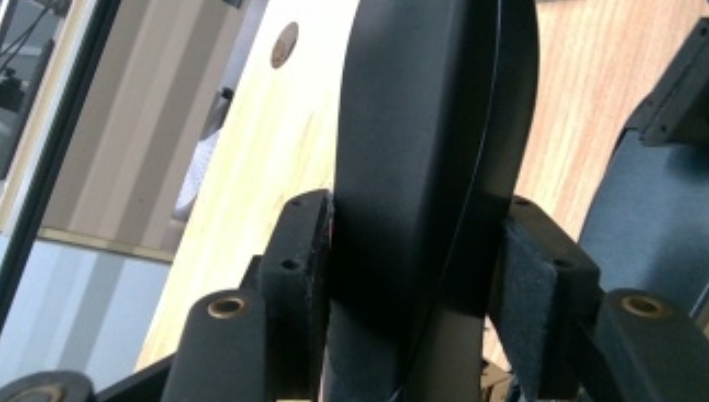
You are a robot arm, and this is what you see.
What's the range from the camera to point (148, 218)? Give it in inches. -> I'd estimate 57.0 in.
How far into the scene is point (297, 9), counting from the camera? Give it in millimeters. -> It's roughly 474 mm from the lens.
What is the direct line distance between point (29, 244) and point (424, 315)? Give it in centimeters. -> Close to 113.0 cm.
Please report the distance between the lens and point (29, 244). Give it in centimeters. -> It's roughly 97.5 cm from the lens.
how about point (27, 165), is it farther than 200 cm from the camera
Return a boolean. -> False
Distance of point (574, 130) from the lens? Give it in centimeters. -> Looks like 21.0 cm.
